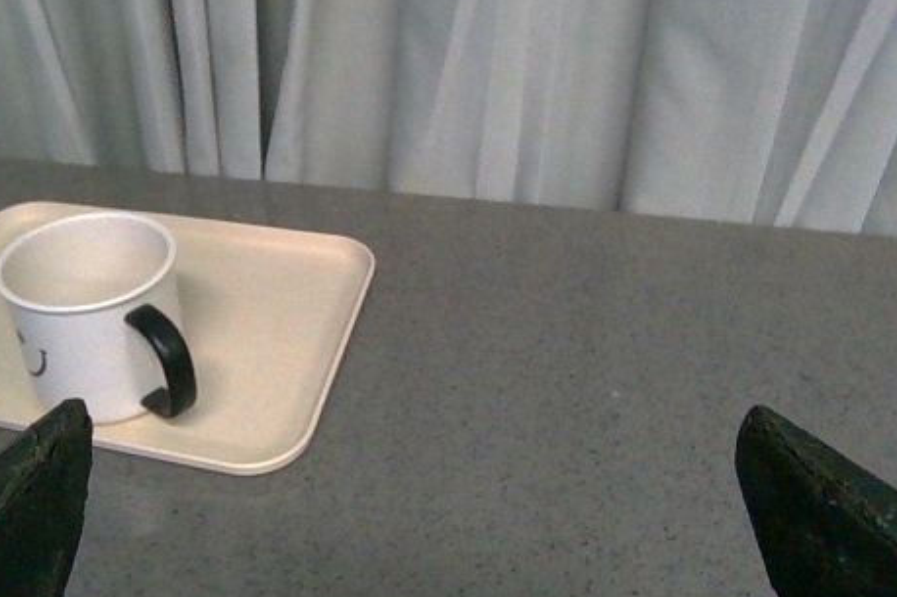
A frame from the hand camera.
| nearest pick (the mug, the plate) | The mug. |
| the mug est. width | 8.4cm. |
